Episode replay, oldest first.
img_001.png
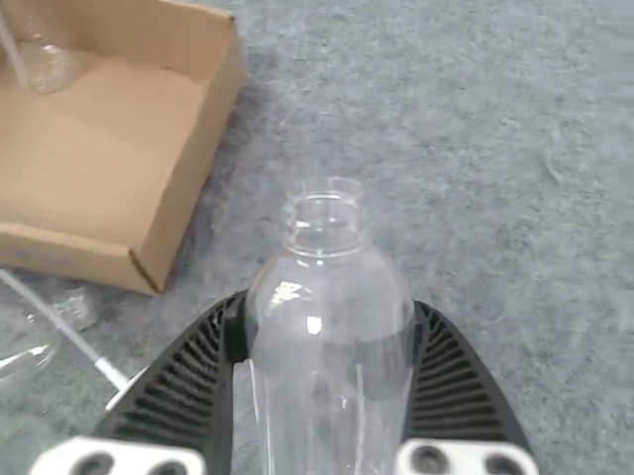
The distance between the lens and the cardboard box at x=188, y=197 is 23.9 cm.
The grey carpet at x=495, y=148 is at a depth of 30.0 cm.
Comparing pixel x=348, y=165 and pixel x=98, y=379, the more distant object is pixel x=348, y=165.
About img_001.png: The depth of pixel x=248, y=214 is 26.1 cm.
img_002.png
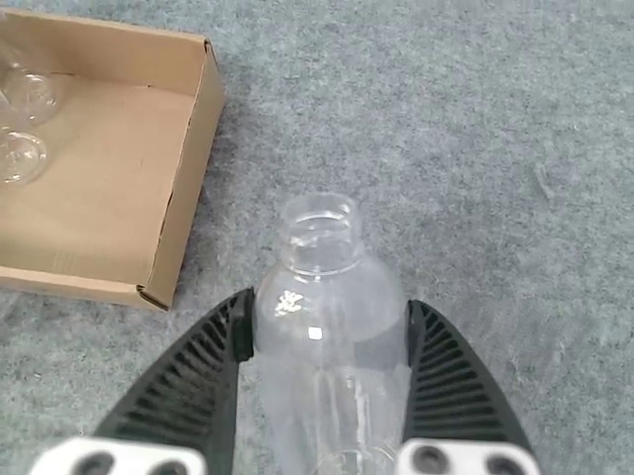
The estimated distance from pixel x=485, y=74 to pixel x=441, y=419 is 31.5 cm.
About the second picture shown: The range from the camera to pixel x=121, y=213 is 28.3 cm.
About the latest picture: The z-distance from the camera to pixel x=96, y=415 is 24.3 cm.
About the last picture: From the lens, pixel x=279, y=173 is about 30.1 cm away.
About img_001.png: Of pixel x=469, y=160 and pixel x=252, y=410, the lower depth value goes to pixel x=252, y=410.
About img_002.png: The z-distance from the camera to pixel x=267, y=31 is 34.6 cm.
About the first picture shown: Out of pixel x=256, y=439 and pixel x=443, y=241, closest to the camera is pixel x=256, y=439.
